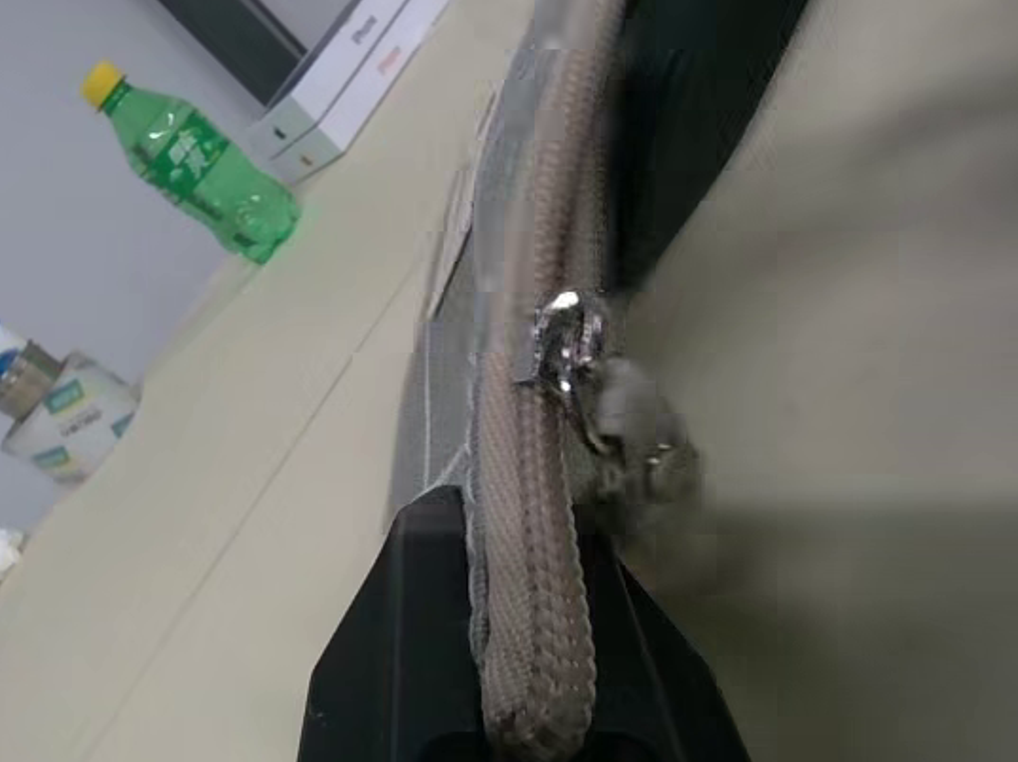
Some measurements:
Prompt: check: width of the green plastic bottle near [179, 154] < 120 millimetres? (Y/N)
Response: Y

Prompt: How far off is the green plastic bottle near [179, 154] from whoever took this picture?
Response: 486 millimetres from the camera.

